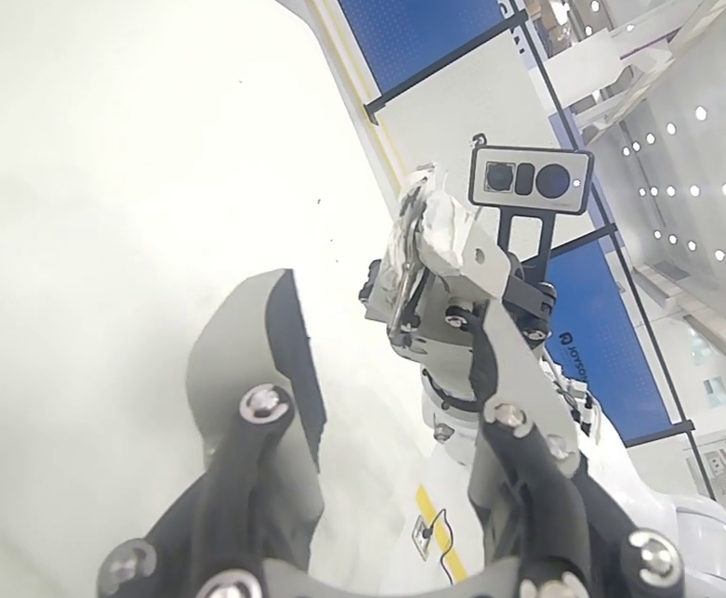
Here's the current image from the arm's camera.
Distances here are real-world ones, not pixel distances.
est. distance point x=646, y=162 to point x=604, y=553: 8.75 m.
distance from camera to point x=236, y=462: 0.08 m.
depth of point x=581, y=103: 6.65 m.
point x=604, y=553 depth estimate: 0.07 m.
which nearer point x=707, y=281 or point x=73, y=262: Point x=73, y=262.
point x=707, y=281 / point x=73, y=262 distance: 8.71 m.
